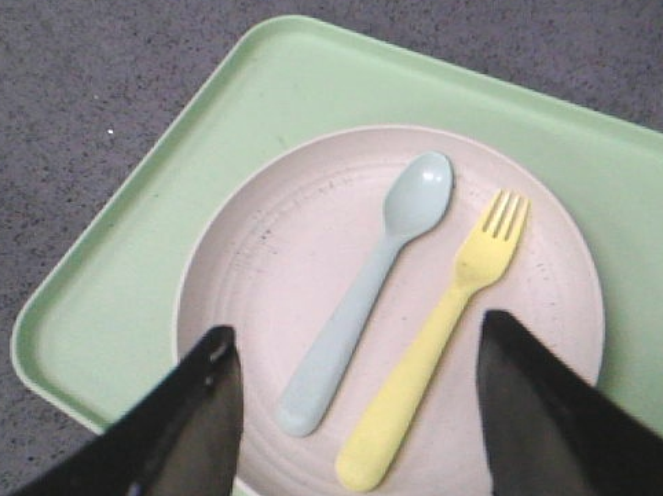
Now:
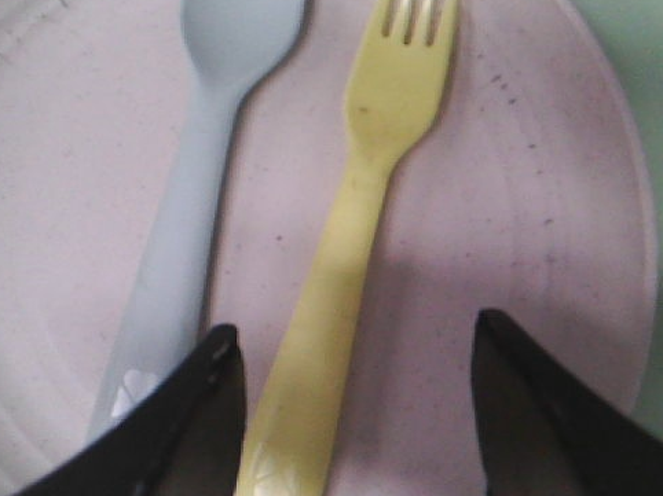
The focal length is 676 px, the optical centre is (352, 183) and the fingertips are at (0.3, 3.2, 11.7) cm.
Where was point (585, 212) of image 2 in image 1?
[573, 341]
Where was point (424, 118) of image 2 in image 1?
[495, 274]
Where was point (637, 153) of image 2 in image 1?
[600, 309]
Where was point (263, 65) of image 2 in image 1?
[418, 231]
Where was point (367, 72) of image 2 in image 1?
[470, 246]
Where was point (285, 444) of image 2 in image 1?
[382, 421]
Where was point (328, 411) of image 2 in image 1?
[408, 409]
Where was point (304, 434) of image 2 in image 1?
[393, 418]
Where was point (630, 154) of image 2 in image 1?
[596, 309]
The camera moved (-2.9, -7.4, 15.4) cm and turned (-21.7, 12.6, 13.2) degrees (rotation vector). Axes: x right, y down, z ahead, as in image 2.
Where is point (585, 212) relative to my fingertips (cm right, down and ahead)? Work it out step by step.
Match in image 1: (573, 341)
Lens distortion: small
Corrected for the turn = (573, 341) rotated by (21.7, -12.6, -13.2) degrees = (416, 46)
Shift in x = 416 - 585 = -169 px
Pixels from centre = 416 - 352 = 64 px
Depth = (focal length · move right - pixels from centre · move ahead) / shift = (676 · (-2.9) - 64 · 15.4) / (-169) = (-1960.4 - 985.6) / (-169) = -2946 / (-169) = 17.4 cm
Right of the camera = (x - centre x) · depth / focal length = (585 - 352) · 17.4 / 676 = 6.0 cm
Down from the camera = (y - centre y) · depth / focal length = (212 - 183) · 17.4 / 676 = 0.7 cm
From the fingertips = (right, down, depth) - fingertips = (6.0, 0.7, 17.4) - (0.3, 3.2, 11.7) = (5.7, -2.5, 5.7) cm
Between the fingers? no
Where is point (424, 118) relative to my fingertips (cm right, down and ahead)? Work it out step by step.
Match in image 1: (495, 274)
Lens distortion: small
Corrected for the turn = (495, 274) rotated by (21.7, -12.6, -13.2) degrees = (333, -2)
Shift in y = -2 - 118 = -120 px
Pixels from centre = -2 - 183 = -185 px
Depth = (focal length · move down - pixels from centre · move ahead) / shift = (676 · (-7.4) - (-185) · 15.4) / (-120) = (-5002.4 - (-2849)) / (-120) = -2153.4 / (-120) = 17.9 cm
Right of the camera = (x - centre x) · depth / focal length = (424 - 352) · 17.9 / 676 = 1.9 cm
Down from the camera = (y - centre y) · depth / focal length = (118 - 183) · 17.9 / 676 = -1.7 cm
From the fingertips = (right, down, depth) - fingertips = (1.9, -1.7, 17.9) - (0.3, 3.2, 11.7) = (1.6, -4.9, 6.2) cm
Between the fingers? no
